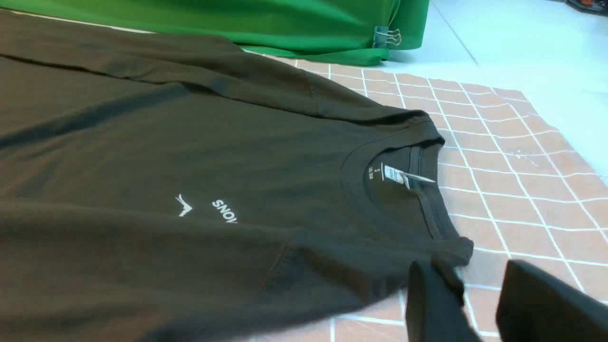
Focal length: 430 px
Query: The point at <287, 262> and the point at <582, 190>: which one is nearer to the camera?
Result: the point at <287, 262>
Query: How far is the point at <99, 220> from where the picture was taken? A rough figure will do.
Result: 32cm
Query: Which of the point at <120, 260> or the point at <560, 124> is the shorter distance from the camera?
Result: the point at <120, 260>
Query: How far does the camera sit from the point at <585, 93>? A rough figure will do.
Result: 68cm
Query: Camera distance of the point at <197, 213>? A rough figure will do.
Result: 35cm
